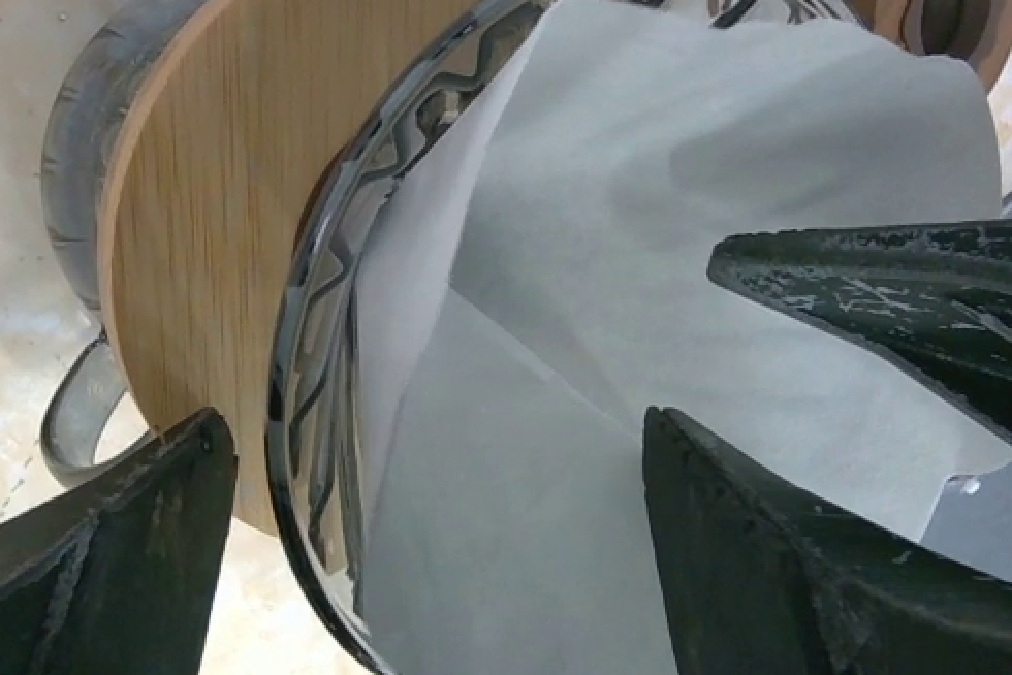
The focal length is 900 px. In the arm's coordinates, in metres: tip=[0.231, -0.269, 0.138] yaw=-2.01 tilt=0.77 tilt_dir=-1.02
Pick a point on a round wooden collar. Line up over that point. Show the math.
Round wooden collar: pixel (290, 52)
Spot straight below the gripper: (435, 431)
Error right in the picture ~ -0.018 m
Error up in the picture ~ 0.061 m
Picture right, in the arm's axes = (cos(yaw), sin(yaw)) = (cos(-2.01), sin(-2.01)) = (-0.425, -0.905)
Picture up, in the arm's axes = (-sin(yaw), cos(yaw)) = (0.905, -0.425)
Move = error right * picture right + error up * picture up = -0.018 * (-0.425, -0.905) + 0.061 * (0.905, -0.425) = (0.063, -0.010) m
Goal = tip + move = (0.231, -0.269) + (0.063, -0.010) = (0.294, -0.279) m
Distance to move = sqrt(0.063**2 + (-0.010)**2) = 0.064 m
Lined up before moving (within 0.02 m)? 0.064 >= 0.02, so no
